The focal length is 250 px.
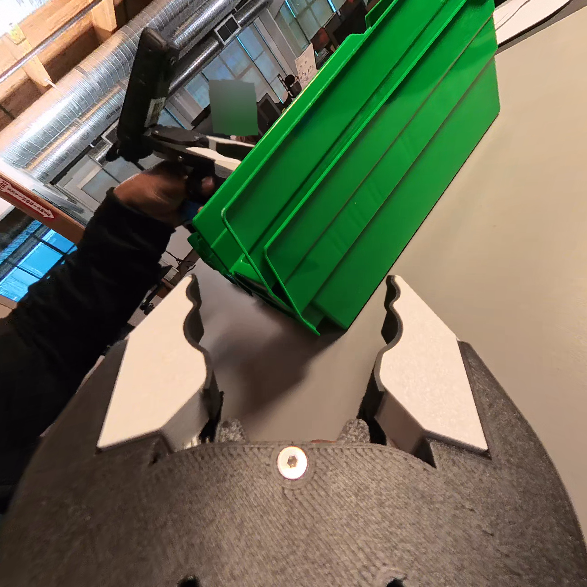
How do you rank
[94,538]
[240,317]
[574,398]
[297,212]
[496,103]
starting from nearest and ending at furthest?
1. [94,538]
2. [574,398]
3. [297,212]
4. [496,103]
5. [240,317]

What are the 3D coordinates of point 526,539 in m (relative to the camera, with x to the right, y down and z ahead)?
(0.042, 0.045, 0.045)

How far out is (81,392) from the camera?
0.219 feet

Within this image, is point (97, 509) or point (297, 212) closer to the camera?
point (97, 509)

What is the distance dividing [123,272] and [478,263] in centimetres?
38.8

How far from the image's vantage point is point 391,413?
67mm

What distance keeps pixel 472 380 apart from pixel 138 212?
1.192ft

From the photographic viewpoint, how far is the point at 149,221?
1.045 feet

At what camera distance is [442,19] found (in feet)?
0.567

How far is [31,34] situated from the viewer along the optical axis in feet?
9.185

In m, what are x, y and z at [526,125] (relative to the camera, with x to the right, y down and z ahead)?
(0.194, -0.140, 0.207)

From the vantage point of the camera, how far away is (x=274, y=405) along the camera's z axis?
0.205 m

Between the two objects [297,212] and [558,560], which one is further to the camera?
[297,212]

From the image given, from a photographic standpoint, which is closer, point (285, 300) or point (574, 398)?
point (574, 398)

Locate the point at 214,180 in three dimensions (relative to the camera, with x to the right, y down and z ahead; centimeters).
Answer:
(-8.9, -12.6, 27.6)

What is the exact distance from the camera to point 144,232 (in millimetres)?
323

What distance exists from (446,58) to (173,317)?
257 mm

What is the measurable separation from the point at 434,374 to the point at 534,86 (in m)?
0.323

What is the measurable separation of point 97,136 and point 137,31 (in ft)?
5.989

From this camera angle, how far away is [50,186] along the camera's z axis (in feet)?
14.191

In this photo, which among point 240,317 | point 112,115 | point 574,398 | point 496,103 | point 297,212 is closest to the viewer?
point 574,398

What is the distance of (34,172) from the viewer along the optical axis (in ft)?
12.266

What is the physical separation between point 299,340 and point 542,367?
16.2 cm
